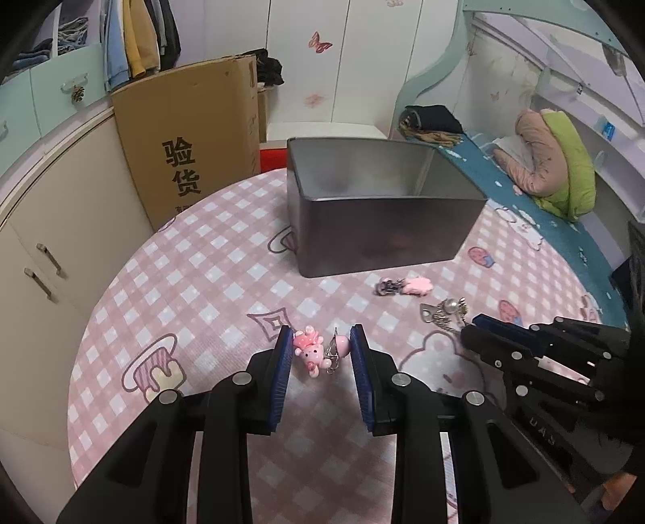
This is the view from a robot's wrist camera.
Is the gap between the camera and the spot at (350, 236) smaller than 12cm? No.
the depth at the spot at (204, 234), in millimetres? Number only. 201
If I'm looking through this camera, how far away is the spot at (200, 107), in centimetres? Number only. 53.5
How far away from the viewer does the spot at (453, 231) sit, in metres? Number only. 0.173
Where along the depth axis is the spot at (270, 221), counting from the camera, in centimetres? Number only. 21.6
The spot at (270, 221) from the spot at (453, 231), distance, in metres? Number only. 0.155
